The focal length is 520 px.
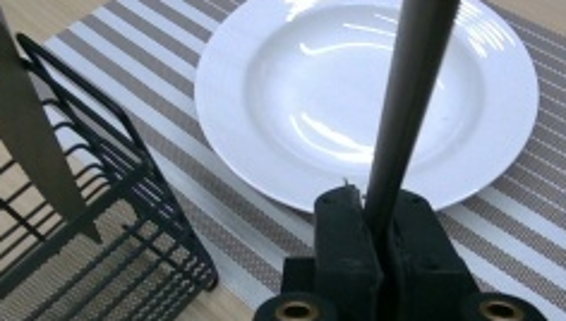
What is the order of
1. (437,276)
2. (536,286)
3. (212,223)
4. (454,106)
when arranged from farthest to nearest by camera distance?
(454,106), (212,223), (536,286), (437,276)

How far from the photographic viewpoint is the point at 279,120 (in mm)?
341

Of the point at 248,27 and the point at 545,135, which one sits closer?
the point at 545,135

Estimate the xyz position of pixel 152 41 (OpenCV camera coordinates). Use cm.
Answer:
(-9.8, -9.0, 41.1)

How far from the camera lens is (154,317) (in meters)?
0.269

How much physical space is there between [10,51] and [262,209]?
6.23 inches

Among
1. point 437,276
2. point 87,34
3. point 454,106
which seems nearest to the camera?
point 437,276

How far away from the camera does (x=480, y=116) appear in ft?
1.017

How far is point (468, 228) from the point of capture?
294 millimetres

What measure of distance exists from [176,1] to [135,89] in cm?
9.8

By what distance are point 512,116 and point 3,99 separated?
25.8cm

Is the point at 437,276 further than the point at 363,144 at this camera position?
No

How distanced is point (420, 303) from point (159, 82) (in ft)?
1.107

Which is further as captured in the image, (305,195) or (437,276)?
(305,195)

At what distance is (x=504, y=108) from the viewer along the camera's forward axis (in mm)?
304

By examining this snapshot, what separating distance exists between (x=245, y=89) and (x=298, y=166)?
6.9cm

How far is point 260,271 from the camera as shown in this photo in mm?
291

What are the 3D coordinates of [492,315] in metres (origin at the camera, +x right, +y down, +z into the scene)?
(0.029, 0.021, 0.069)

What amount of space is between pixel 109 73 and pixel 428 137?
23.5 centimetres

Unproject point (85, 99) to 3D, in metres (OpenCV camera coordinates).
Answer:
(-0.138, -0.043, 0.381)

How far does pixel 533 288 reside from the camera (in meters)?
0.269

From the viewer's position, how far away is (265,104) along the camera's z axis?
1.129ft

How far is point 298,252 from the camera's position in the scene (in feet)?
0.970
